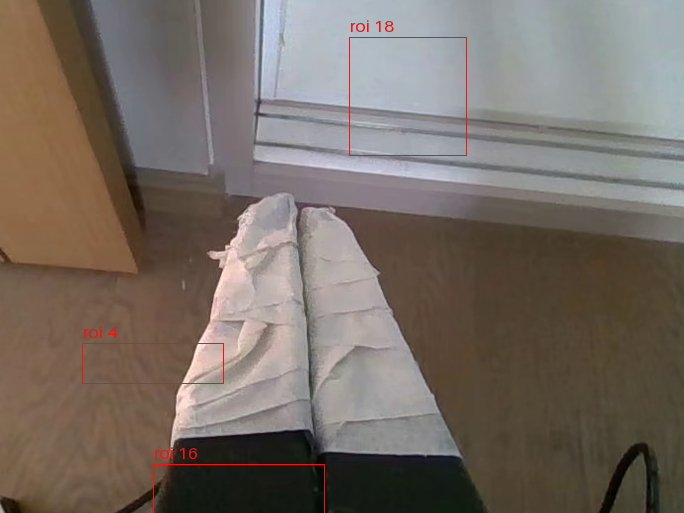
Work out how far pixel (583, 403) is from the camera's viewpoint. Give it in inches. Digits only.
29.7

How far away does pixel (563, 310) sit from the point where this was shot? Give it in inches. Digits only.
31.6

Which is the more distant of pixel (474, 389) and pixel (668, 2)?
pixel (668, 2)

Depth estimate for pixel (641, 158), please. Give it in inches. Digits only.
33.0

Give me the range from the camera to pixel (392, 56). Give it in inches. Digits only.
32.7

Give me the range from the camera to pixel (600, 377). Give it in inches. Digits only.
30.4

